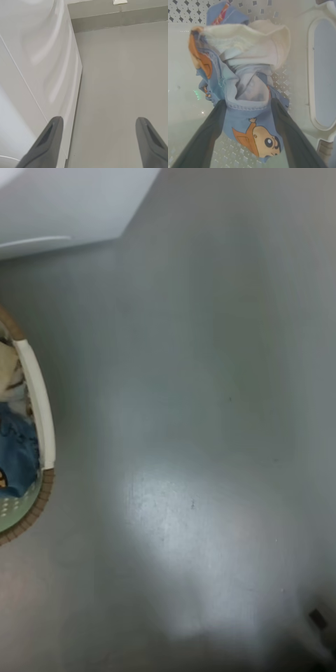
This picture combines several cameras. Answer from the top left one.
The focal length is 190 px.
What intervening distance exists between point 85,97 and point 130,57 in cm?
23.7

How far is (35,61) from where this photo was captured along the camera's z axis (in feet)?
1.00

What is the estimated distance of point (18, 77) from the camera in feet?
0.84

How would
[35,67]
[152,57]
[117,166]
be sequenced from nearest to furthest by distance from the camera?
[35,67] → [117,166] → [152,57]

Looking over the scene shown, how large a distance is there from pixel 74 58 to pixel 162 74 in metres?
0.28

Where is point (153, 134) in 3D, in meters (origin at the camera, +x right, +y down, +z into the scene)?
(0.033, 0.024, 0.085)

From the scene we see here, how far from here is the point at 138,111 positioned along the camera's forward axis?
0.49m

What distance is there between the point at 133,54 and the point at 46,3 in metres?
0.41

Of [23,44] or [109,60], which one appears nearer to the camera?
[23,44]

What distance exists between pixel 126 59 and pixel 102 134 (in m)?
0.33

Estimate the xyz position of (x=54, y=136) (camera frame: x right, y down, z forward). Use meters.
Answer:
(-0.014, 0.025, 0.087)

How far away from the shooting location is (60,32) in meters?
0.46

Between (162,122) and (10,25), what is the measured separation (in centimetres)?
39.1

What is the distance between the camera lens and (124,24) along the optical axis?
0.85 metres

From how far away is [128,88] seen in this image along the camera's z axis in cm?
56.0

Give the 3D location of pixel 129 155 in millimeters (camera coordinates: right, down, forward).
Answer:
(101, 161, 402)

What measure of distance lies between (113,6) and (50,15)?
56.0cm

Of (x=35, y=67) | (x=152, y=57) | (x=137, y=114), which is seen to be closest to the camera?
(x=35, y=67)

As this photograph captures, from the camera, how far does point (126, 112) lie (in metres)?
0.49

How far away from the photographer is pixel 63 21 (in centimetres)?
49.0

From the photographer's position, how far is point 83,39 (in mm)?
852

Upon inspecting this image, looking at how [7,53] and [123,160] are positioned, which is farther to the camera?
[123,160]
